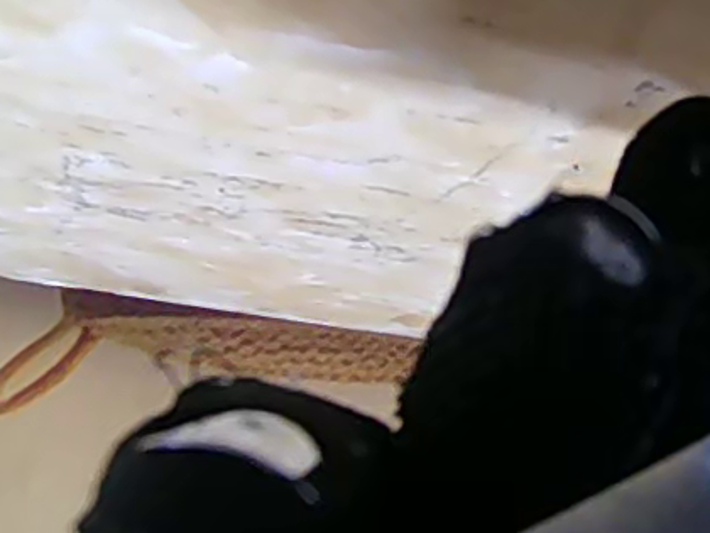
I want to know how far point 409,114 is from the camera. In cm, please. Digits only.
14.8

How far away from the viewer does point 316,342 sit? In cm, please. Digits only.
33.9

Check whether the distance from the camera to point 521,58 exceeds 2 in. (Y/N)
Y

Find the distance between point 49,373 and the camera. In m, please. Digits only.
0.307

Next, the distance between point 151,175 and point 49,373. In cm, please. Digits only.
13.0

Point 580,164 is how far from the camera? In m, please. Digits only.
0.155

